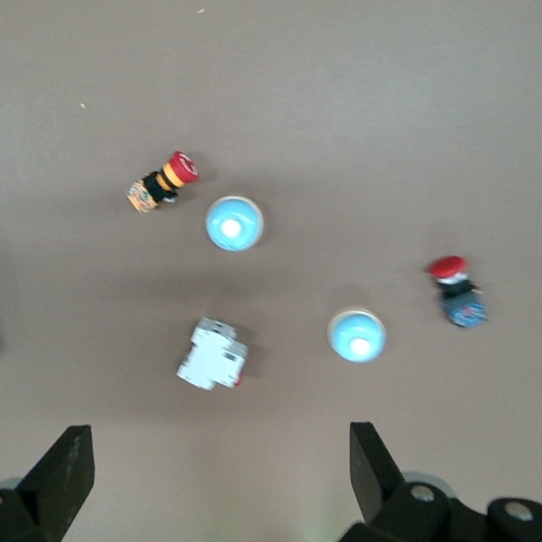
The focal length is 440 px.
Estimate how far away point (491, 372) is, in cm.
53.3
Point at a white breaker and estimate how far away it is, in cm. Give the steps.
Position in the image: (213, 355)
Edge pixels: (202, 389), (228, 325)
Apparent size = sqrt((228 - 202)^2 + (389 - 325)^2) = 69 px
Physical size ≈ 8.6 cm
Distance = focal length * physical size / apparent size = 440 * 8.6 / 69 = 54.8 cm
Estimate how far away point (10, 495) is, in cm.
10.7
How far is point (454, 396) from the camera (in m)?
0.548
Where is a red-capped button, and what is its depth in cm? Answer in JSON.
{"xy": [160, 182], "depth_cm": 48.2}
